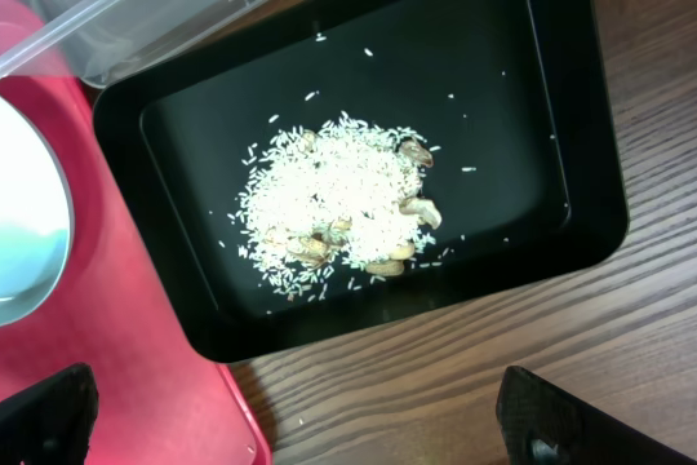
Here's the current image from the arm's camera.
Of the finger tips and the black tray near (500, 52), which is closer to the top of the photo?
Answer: the black tray near (500, 52)
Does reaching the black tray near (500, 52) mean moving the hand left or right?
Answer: right
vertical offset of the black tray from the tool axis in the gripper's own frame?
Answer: up 6.5 centimeters
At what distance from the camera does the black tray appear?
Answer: 24.4 centimeters
